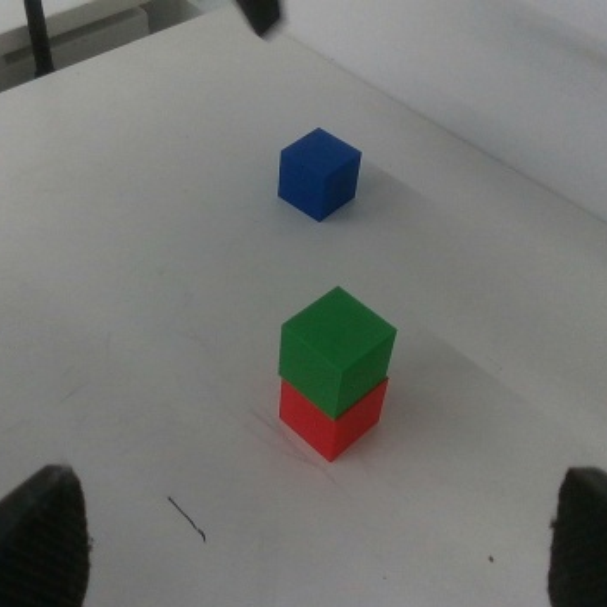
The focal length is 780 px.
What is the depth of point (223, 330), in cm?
59.8
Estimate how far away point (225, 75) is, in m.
0.81
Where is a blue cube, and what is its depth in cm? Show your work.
Location: (321, 161)
Endpoints: (281, 152), (353, 195)
Apparent span = √((353 - 281)² + (195 - 152)²) = 84 px
True span ≈ 7.6 cm
Depth = focal length · true span / apparent span = 780 · 7.6 / 84 = 70.6 cm
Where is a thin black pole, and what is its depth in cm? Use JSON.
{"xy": [37, 43], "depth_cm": 83.7}
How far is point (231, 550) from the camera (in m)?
0.49
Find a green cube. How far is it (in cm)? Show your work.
Location: (337, 337)
Endpoints: (300, 390), (368, 310)
Apparent span = √((368 - 300)² + (390 - 310)²) = 105 px
True span ≈ 6.9 cm
Depth = focal length · true span / apparent span = 780 · 6.9 / 105 = 51.3 cm
